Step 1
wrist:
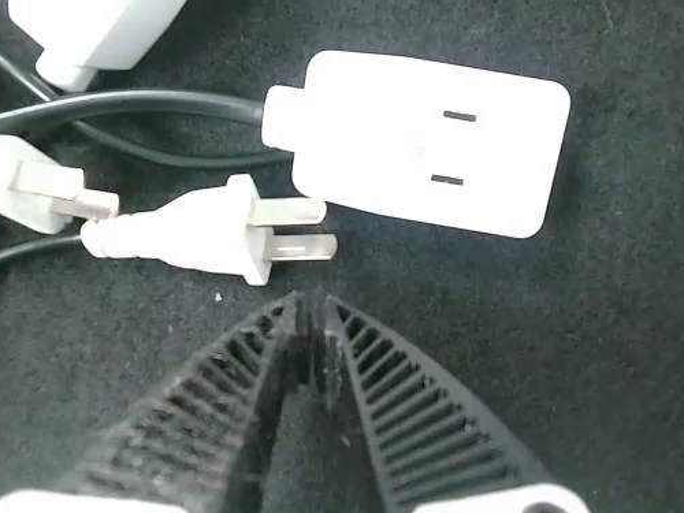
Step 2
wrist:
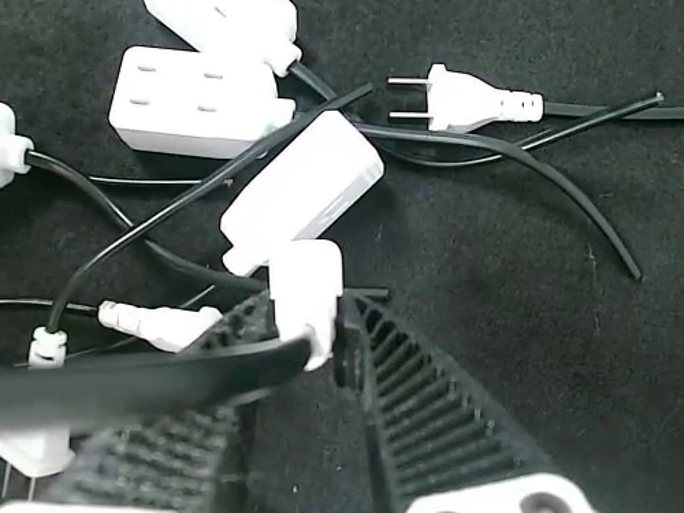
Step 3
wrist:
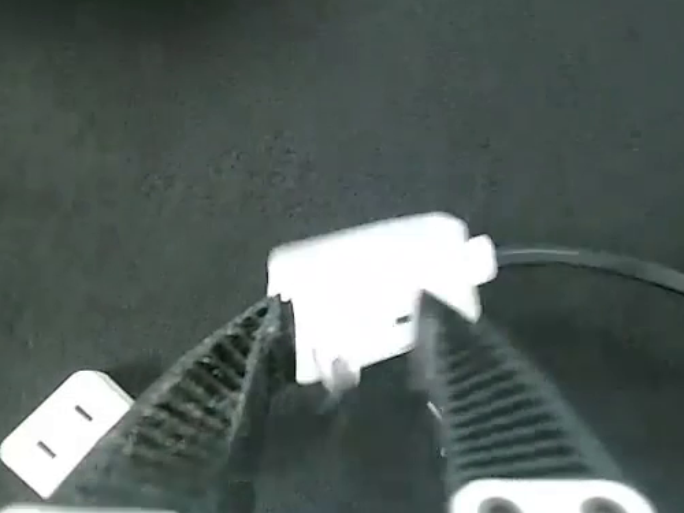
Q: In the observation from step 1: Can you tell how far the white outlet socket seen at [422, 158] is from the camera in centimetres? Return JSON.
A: {"estimate_cm": 11.4}
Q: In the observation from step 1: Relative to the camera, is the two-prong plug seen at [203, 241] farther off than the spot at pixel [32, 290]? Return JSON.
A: {"estimate": false}
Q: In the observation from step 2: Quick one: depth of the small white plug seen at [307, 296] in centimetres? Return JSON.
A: {"estimate_cm": 12.7}
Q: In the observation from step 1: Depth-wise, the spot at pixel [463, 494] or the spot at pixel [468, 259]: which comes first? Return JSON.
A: {"estimate": "spot at pixel [463, 494]"}
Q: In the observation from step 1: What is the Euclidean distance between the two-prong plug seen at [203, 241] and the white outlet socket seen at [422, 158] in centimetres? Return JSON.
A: {"estimate_cm": 4.5}
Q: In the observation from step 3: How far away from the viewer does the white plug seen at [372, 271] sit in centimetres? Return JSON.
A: {"estimate_cm": 13.3}
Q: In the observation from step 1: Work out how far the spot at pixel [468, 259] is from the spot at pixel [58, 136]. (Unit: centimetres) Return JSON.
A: {"estimate_cm": 9.6}
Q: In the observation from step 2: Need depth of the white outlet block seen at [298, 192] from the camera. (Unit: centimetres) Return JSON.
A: {"estimate_cm": 17.8}
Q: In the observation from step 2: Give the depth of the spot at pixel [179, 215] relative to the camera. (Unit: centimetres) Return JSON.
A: {"estimate_cm": 20.6}
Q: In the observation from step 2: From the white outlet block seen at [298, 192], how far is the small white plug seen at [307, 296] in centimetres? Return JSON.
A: {"estimate_cm": 5.8}
